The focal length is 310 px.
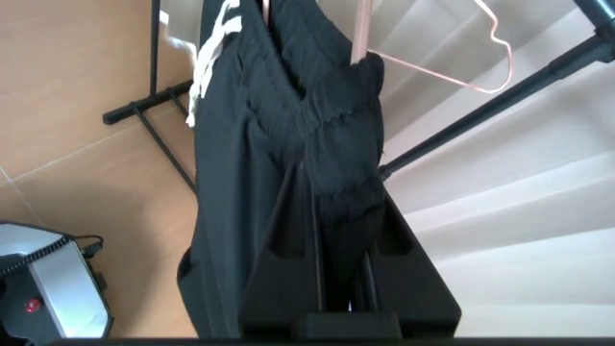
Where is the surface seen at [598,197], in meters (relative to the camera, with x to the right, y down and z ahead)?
(0.511, 0.041, 0.539)

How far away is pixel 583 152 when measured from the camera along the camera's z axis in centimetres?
52.1

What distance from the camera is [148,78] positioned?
129.1 cm

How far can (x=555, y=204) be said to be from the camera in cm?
59.9

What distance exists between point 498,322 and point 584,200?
502 mm

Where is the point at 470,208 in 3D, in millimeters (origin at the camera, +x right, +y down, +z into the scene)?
(397, 82, 753)

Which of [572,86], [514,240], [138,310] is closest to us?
[572,86]

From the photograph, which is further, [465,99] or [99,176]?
[99,176]

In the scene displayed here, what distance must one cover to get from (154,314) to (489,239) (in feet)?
3.401

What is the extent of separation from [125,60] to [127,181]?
0.539m

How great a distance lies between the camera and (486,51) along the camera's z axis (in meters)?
0.552

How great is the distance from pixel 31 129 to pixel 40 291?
576 mm

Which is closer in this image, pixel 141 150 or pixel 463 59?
pixel 463 59

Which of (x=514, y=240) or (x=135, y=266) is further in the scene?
(x=135, y=266)

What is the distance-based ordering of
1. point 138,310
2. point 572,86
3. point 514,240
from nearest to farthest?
point 572,86, point 514,240, point 138,310

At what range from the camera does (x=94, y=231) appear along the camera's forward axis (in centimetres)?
102.3

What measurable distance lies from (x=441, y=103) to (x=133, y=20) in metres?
1.368

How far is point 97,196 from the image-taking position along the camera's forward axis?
3.474 ft

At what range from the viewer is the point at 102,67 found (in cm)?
122.5

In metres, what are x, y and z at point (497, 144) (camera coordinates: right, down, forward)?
(0.389, -0.061, 0.630)

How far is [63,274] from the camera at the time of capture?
0.839 m

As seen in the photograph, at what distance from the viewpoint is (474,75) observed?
0.591 meters

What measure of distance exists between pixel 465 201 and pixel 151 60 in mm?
1298
